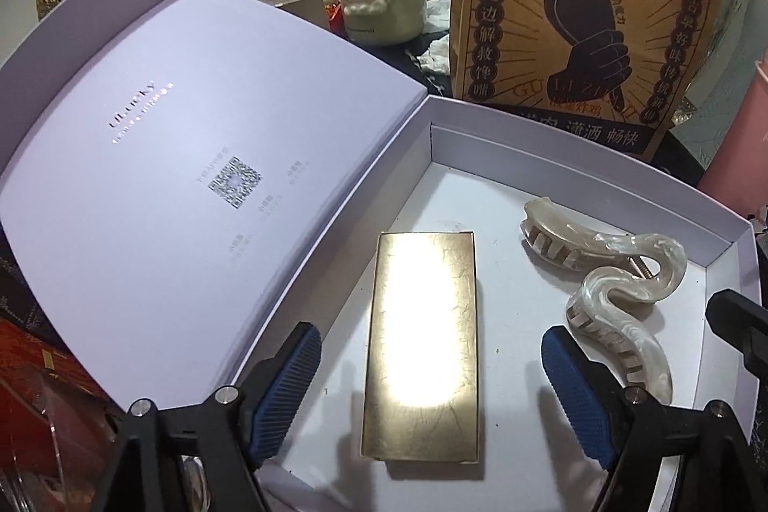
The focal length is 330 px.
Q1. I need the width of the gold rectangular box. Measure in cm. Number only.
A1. 4.3

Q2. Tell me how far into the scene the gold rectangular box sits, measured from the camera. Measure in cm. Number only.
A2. 12.2

